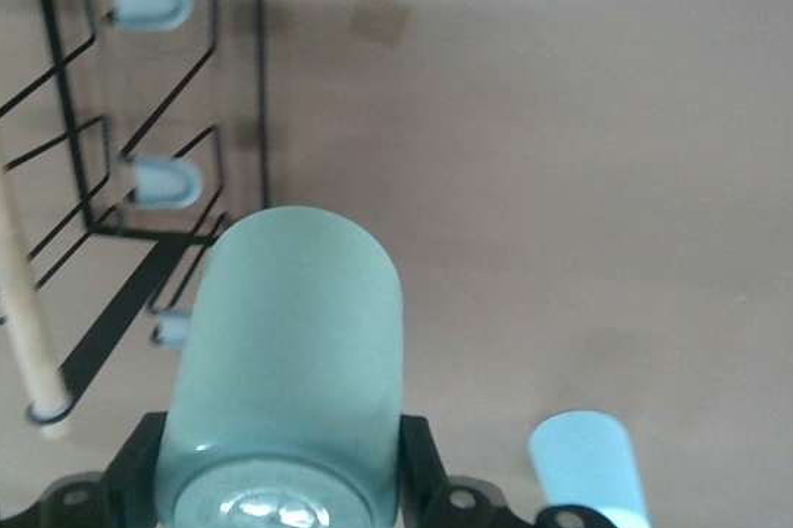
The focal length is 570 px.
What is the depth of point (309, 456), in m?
0.118
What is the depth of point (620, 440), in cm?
43.2
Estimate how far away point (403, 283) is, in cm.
40.5
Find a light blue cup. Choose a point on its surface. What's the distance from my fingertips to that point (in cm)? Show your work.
Where the fingertips would meet: pixel (289, 442), depth ~ 16.4 cm
Light blue cup: pixel (279, 481), depth ~ 12.1 cm
Ahead = object depth - fingertip depth = 12.1 - 16.4 = -4.3 cm
Right of the fingertips ~ 0.1 cm
Down from the fingertips ~ -0.7 cm
Distance = sqrt(ahead**2 + right**2 + down**2) = sqrt((-4.3)**2 + 0.1**2 + (-0.7)**2) = 4.4 cm
